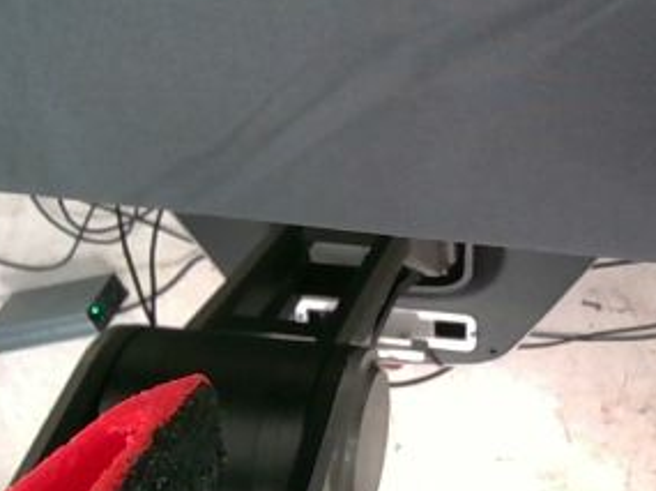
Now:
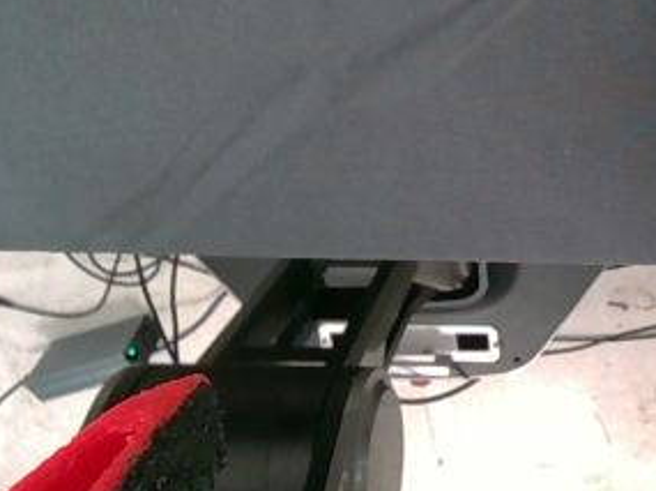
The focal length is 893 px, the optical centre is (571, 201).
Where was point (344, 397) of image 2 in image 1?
[338, 375]
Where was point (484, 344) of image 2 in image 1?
[461, 333]
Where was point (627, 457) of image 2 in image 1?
[585, 457]
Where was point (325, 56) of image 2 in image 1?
[421, 30]
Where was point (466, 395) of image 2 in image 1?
[433, 382]
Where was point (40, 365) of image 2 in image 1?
out of view
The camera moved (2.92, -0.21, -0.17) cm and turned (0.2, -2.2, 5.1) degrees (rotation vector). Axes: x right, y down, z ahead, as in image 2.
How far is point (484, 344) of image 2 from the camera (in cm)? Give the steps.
Match in image 1: (461, 333)
Lens distortion: small
Corrected for the turn = (461, 333) rotated by (-0.2, 2.2, -5.1) degrees = (508, 343)
Disparity in x = 508 − 484 = 24 px
Pixels from centre = 508 − 571 = -63 px
Depth = (focal length × move right − pixels from centre × move ahead) / disparity = (893 × 2.92 − (-63) × (-0.17)) / 24 = (2607.56 − 10.71) / 24 = 2596.85 / 24 = 108.2 cm
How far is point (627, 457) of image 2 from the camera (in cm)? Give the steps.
Match in image 1: (585, 457)
Lens distortion: small
Corrected for the turn = (585, 457) rotated by (-0.2, 2.2, -5.1) degrees = (642, 457)
Disparity in x = 642 − 627 = 15 px
Pixels from centre = 642 − 571 = 71 px
Depth = (focal length × move right − pixels from centre × move ahead) / disparity = (893 × 2.92 − 71 × (-0.17)) / 15 = (2607.56 − (-12.07)) / 15 = 2619.63 / 15 = 174.6 cm
